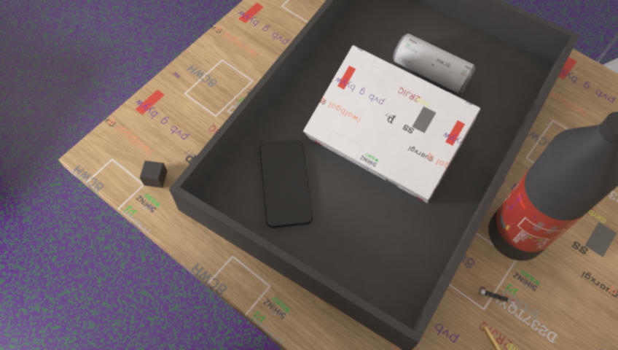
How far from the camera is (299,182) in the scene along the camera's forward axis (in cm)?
88.3

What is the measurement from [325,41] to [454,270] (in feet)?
1.59

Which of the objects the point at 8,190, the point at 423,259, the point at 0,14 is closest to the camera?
the point at 423,259

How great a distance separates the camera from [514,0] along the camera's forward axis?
2116 millimetres

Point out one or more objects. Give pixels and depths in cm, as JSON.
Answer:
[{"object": "bottle", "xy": [557, 189], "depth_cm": 65.8}, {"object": "block", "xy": [153, 173], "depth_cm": 86.3}, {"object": "box", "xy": [391, 123], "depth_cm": 85.0}, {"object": "bolt", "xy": [491, 294], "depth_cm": 80.7}]

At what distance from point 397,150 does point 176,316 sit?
37.95 inches

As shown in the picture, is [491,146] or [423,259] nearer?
[423,259]

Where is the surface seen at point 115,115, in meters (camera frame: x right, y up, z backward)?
(-0.325, 0.100, -0.946)

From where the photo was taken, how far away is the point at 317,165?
2.975ft

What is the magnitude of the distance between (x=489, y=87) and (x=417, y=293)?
39.9 cm

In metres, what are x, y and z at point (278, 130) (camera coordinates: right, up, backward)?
(-0.051, 0.073, -0.935)

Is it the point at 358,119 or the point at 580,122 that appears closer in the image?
the point at 358,119

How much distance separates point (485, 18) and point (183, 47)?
1239 millimetres

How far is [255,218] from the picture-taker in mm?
862

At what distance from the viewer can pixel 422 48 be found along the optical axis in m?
0.95

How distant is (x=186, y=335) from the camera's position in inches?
60.13

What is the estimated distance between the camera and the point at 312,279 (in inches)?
29.73

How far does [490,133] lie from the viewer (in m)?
0.94
